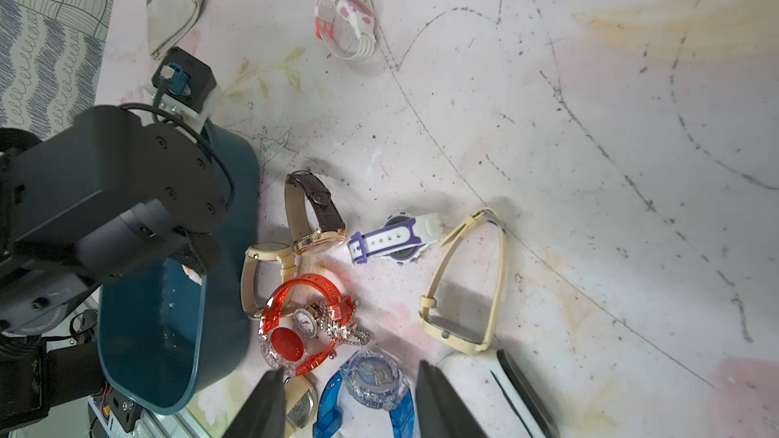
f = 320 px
Prompt: Of the purple-and-white sport watch at pixel 408,233 or the red watch at pixel 279,341, which one would someone be wrong to call the one on the right in this photo?
Response: the red watch

Prompt: If the arm is centered on the cream-strap watch at pixel 459,337 and needs to be centered on the brown-strapped watch at pixel 311,241, does it move right or left in the camera view?
Response: left

